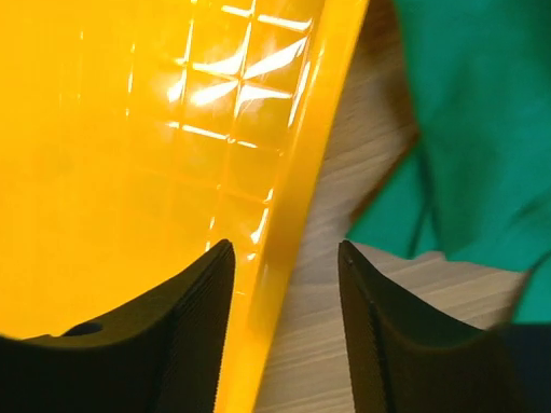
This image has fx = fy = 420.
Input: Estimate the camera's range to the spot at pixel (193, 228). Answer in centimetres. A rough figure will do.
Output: 23 centimetres
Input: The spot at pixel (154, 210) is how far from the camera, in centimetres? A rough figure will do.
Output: 23 centimetres
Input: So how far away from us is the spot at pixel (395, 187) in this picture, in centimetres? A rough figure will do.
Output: 18 centimetres
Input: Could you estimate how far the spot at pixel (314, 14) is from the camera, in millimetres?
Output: 175 millimetres
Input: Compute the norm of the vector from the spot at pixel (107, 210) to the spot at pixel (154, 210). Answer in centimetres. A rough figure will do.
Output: 3 centimetres
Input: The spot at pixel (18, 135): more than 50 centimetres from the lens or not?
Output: no
